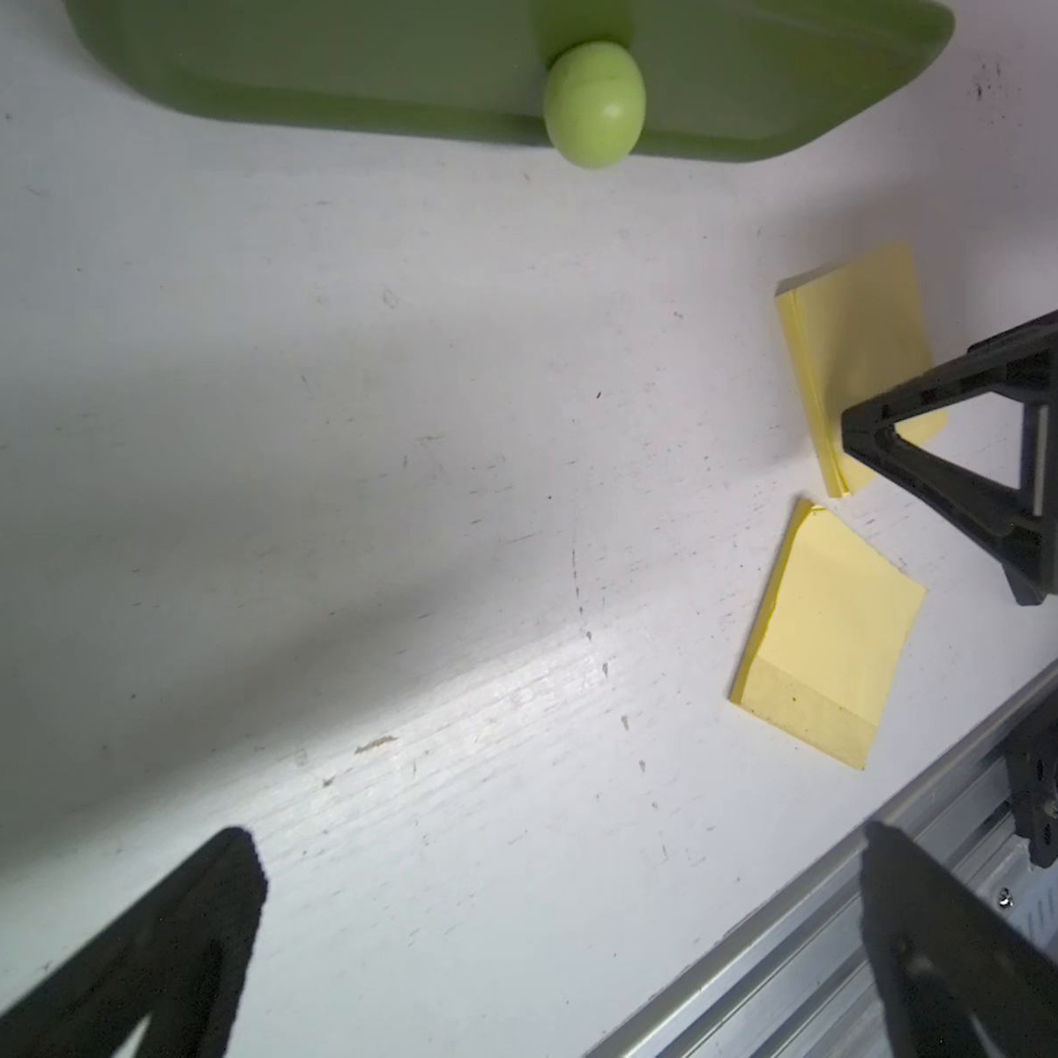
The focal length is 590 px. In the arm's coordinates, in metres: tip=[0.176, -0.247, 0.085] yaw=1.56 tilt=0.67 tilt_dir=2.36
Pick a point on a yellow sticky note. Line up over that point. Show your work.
Yellow sticky note: at (838, 611)
Going straight down, the gripper lands at: (439, 719)
Offset right in the image: about 0.158 m
Offset up in the image: about 0.016 m
Image right, in the arm's axes = (cos(yaw), sin(yaw)) = (cos(1.56), sin(1.56)) = (0.011, 1.000)
Image up, in the arm's axes = (-sin(yaw), cos(yaw)) = (-1.000, 0.011)
Move = offset right * image right + offset up * image up = 0.158 * (0.011, 1.000) + 0.016 * (-1.000, 0.011) = (-0.014, 0.158) m
Target = tip + move = (0.176, -0.247) + (-0.014, 0.158) = (0.162, -0.089) m
Distance to move = sqrt((-0.014)^2 + 0.158^2) = 0.159 m
Lined up before the move (within 0.02 m)? 0.159 >= 0.02, so no
